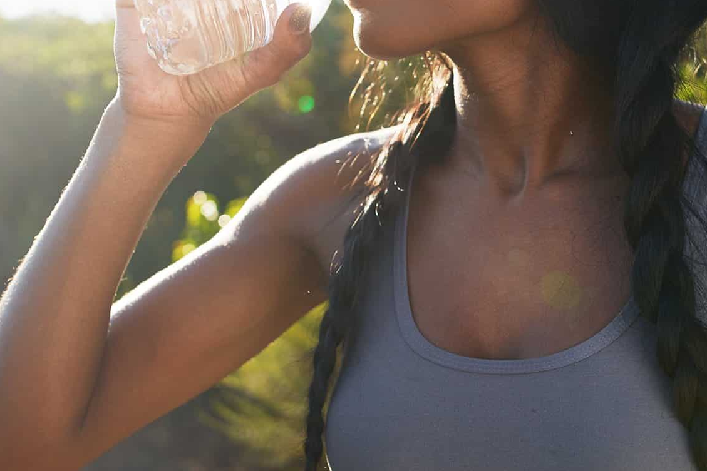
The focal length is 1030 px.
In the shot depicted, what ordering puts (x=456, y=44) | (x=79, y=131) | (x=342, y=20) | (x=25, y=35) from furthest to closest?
(x=25, y=35), (x=79, y=131), (x=342, y=20), (x=456, y=44)

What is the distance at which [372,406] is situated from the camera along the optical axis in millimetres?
1346

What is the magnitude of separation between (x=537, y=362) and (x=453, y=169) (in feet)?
1.50

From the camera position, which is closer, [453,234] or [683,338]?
[683,338]

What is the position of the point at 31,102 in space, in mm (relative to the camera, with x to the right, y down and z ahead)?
(-3232, -1346, 10768)

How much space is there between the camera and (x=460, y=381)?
130 centimetres

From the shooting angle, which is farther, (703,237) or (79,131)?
(79,131)

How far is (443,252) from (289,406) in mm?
2974

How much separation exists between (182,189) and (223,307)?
22.2ft

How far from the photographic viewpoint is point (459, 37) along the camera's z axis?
4.81 ft

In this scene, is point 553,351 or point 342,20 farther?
point 342,20

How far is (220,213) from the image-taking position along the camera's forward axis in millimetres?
5376

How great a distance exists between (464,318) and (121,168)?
0.54m

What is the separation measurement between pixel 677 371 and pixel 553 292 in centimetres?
24

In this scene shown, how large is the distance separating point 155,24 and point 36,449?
25.2 inches

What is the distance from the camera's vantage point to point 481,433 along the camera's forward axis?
4.12ft

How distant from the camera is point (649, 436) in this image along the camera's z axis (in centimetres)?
120

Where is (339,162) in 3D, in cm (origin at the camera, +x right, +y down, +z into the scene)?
(-2, -12, 171)

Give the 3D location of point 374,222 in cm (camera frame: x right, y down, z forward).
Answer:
(3, -2, 153)

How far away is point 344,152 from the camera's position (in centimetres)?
173

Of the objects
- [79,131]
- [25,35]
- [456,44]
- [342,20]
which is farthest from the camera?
[25,35]

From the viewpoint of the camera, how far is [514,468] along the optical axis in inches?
48.3

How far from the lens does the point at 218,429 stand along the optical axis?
590cm
